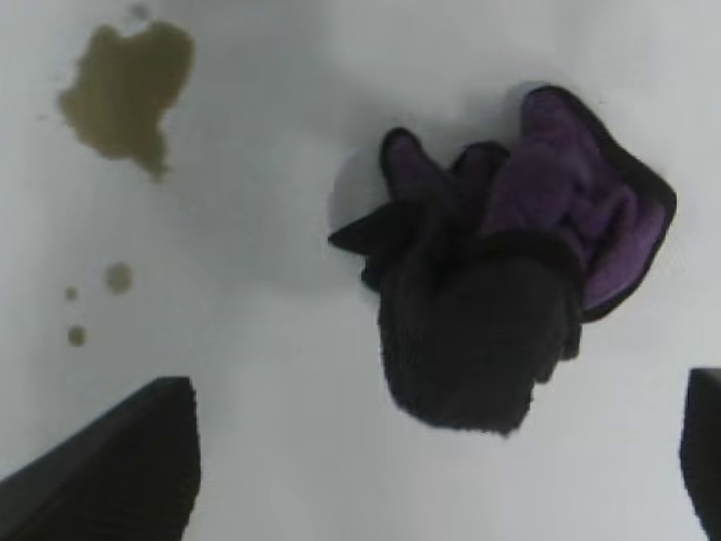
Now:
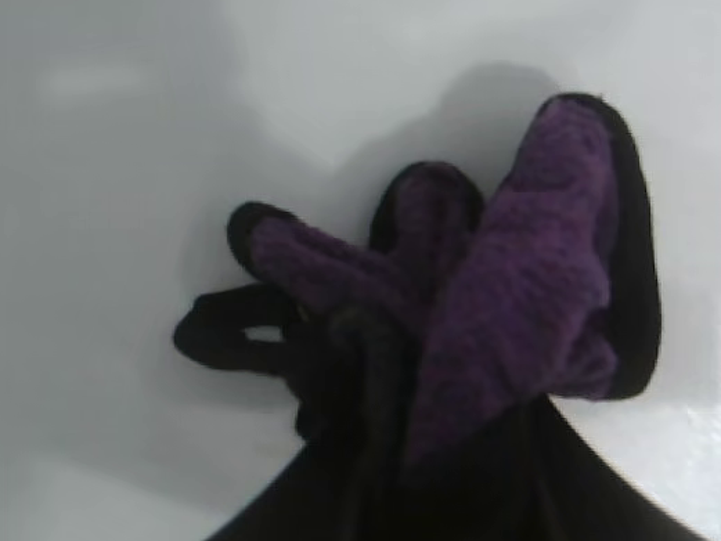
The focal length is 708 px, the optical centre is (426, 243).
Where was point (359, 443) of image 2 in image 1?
on the gripper
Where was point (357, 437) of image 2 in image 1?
on the gripper
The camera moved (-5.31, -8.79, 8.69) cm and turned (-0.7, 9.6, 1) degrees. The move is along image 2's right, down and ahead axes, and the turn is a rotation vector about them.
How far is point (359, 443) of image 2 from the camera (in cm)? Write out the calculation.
In image 1: it moves with the camera, so can't triangulate
Depth ~ 9.3 cm
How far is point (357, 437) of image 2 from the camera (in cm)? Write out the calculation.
In image 1: it moves with the camera, so can't triangulate
Depth ~ 9.4 cm
